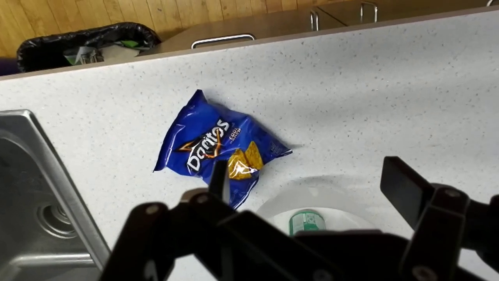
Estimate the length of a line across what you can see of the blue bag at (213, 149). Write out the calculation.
Real size ≈ 12.8 cm
Endpoints: (170, 126), (258, 173)
Apparent size = √((258 - 170)² + (173 - 126)²) = 100 px
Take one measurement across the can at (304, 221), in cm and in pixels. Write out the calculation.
Real size ≈ 5.4 cm
Endpoints: (289, 224), (323, 218)
Apparent size = √((323 - 289)² + (224 - 218)²) = 35 px
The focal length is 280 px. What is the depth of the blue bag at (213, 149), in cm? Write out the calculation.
Depth = focal length × real size / apparent size = 280 × 12.8 / 100 = 35.8 cm
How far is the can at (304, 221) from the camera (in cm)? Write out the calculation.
Depth = focal length × real size / apparent size = 280 × 5.4 / 35 = 43.2 cm
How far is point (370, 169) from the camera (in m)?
0.402
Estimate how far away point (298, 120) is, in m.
0.374
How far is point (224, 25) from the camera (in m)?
1.012
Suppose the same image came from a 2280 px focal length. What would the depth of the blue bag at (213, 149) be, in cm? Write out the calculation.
Depth = focal length × real size / apparent size = 2280 × 12.8 / 100 = 291.8 cm
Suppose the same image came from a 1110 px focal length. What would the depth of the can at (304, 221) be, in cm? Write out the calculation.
Depth = focal length × real size / apparent size = 1110 × 5.4 / 35 = 171.3 cm
